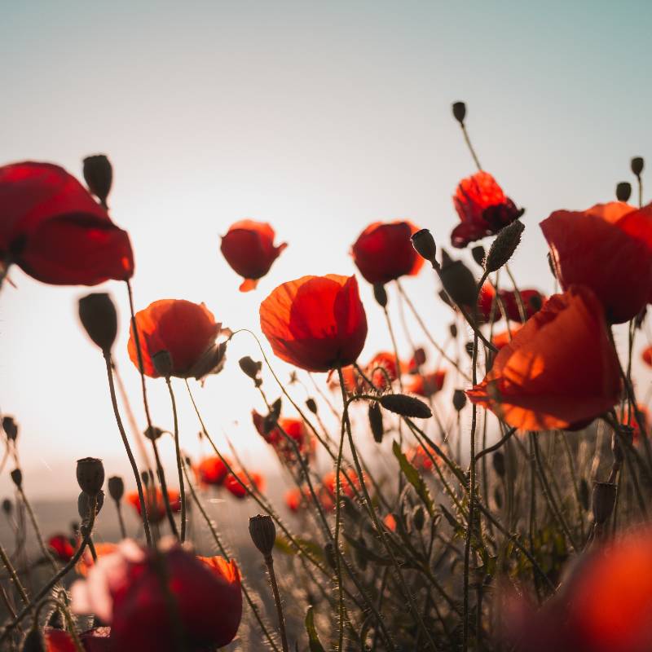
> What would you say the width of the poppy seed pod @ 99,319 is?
about 0.012 m
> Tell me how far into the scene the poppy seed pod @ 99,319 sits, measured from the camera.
about 0.320 m
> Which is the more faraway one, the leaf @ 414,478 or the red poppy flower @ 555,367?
the leaf
